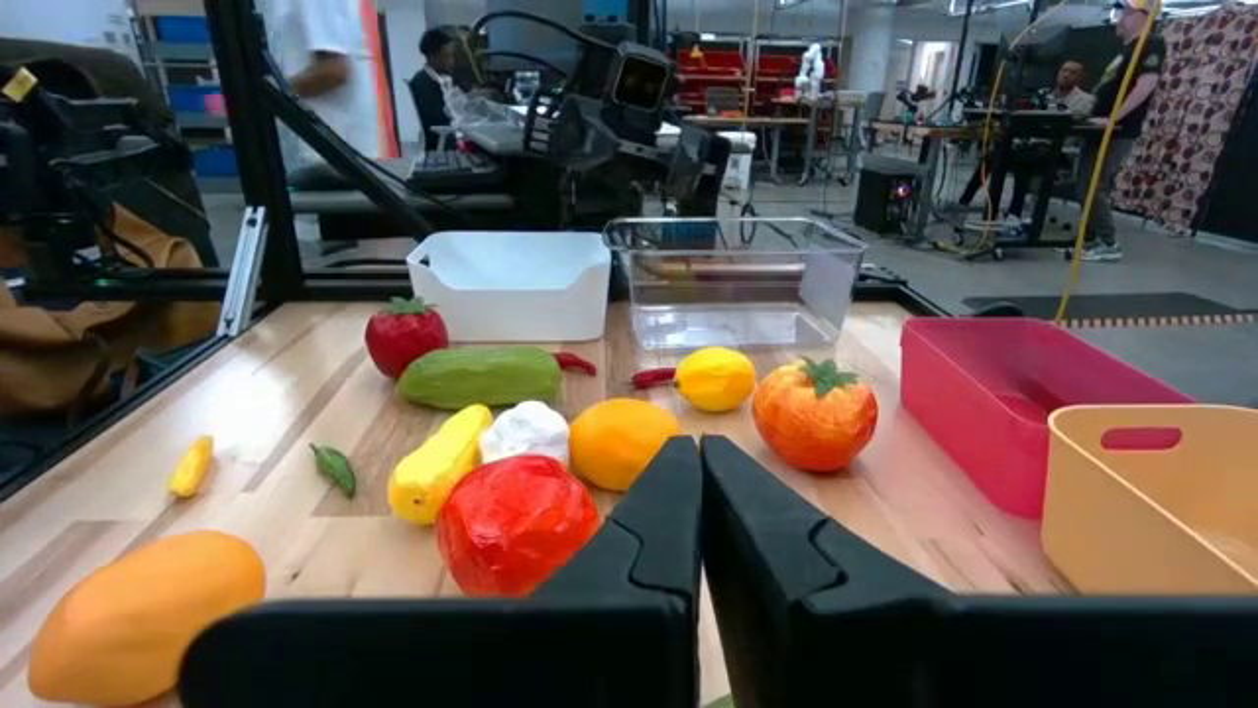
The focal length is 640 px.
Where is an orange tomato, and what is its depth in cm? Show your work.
Pixel: (814, 406)
Edge pixels: (769, 375), (858, 451)
Apparent size = sqrt((858 - 769)^2 + (451 - 375)^2) = 117 px
Actual size ≈ 7.4 cm
Depth = focal length * actual size / apparent size = 640 * 7.4 / 117 = 40.5 cm
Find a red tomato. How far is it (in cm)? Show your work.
Pixel: (407, 333)
Edge pixels: (369, 355), (436, 313)
Apparent size = sqrt((436 - 369)^2 + (355 - 313)^2) = 79 px
Actual size ≈ 6.2 cm
Depth = focal length * actual size / apparent size = 640 * 6.2 / 79 = 50.2 cm
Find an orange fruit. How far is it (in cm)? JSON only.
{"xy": [622, 431], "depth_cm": 38.4}
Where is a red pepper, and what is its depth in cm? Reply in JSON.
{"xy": [653, 376], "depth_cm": 54.2}
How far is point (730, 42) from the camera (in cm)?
433.8
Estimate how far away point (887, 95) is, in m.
4.550
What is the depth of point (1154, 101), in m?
4.348
